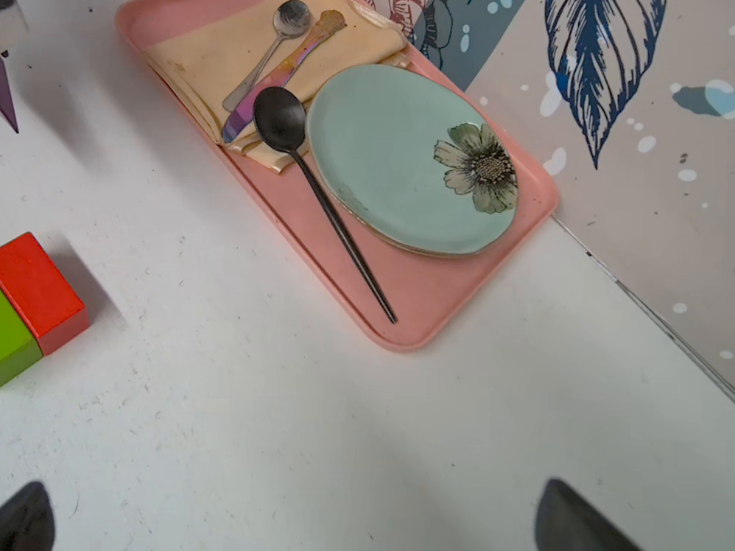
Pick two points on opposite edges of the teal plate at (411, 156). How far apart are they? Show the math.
Physical span ≈ 19.4 cm
Edge pixels: (321, 89), (504, 231)
Apparent span = √((504 − 321)² + (231 − 89)²) = 232 px
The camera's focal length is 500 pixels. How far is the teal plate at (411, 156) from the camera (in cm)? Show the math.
Distance = focal length × physical span ÷ apparent span = 500 × 19.4 ÷ 232 = 41.8 cm
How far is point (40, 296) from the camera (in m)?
0.281
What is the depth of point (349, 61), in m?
0.484
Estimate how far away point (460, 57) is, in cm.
51.7
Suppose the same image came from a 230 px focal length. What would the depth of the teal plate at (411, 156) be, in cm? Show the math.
Distance = focal length × physical span ÷ apparent span = 230 × 19.4 ÷ 232 = 19.2 cm
